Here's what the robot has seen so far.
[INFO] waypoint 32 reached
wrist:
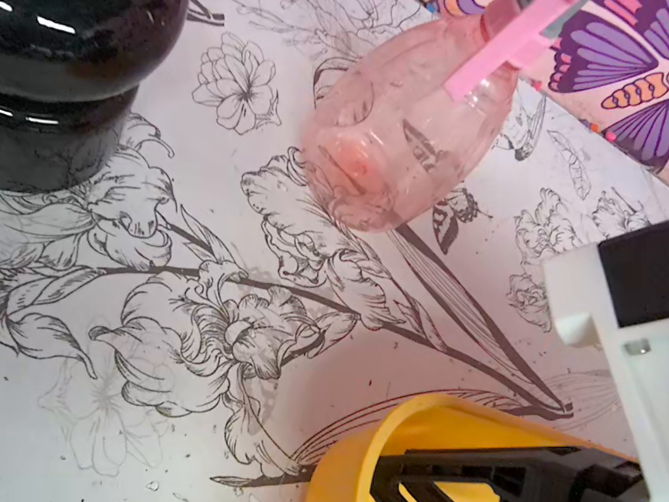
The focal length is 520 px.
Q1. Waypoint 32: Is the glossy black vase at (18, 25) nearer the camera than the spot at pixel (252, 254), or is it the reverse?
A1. I'd say the glossy black vase at (18, 25).

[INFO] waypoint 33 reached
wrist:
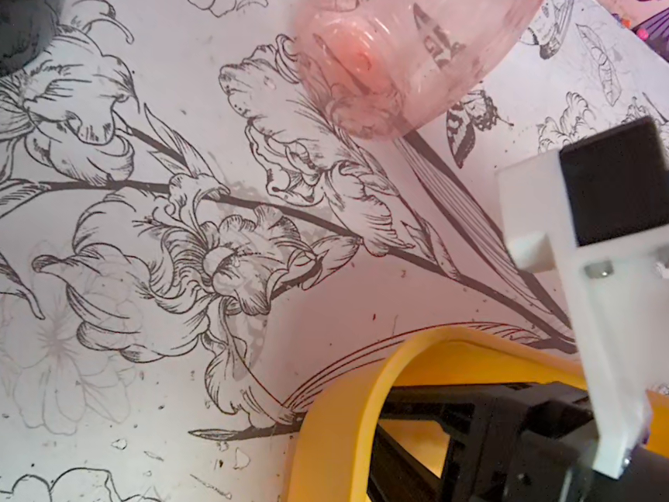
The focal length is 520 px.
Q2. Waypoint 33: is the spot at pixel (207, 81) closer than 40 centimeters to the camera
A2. Yes.

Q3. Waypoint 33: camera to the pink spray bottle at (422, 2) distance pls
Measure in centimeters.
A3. It's about 21.4 centimeters away.

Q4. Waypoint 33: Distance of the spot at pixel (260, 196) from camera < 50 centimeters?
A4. Yes.

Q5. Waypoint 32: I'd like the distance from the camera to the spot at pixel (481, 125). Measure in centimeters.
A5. Depth: 25.9 centimeters.

